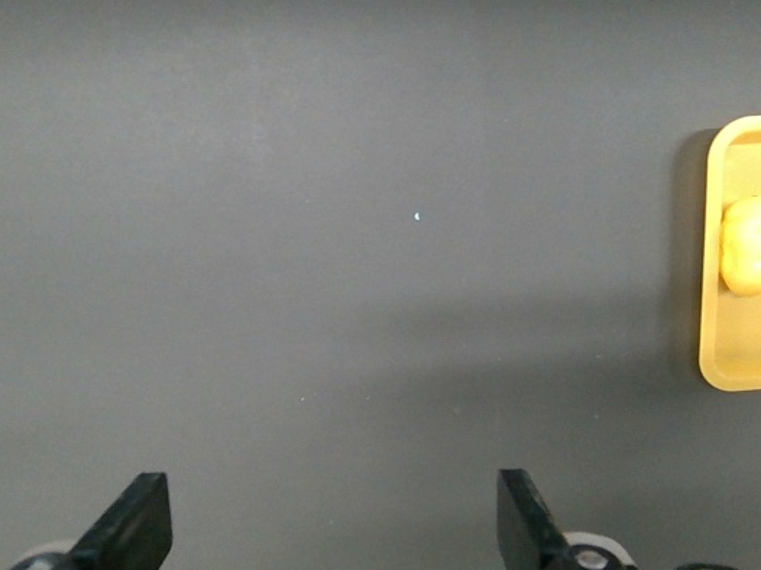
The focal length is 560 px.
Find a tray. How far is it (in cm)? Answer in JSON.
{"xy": [757, 371], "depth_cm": 56.9}
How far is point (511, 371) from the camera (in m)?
0.578
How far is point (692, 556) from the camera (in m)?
0.622
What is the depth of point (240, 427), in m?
0.588
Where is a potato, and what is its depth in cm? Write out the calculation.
Pixel: (755, 243)
Opposite edges: (755, 293), (760, 197)
Span in the image = √((760 − 755)² + (293 − 197)²) = 96 px
True span ≈ 9.0 cm
Distance from the camera = focal length × true span ÷ span in the image = 560 × 9.0 ÷ 96 = 52.5 cm
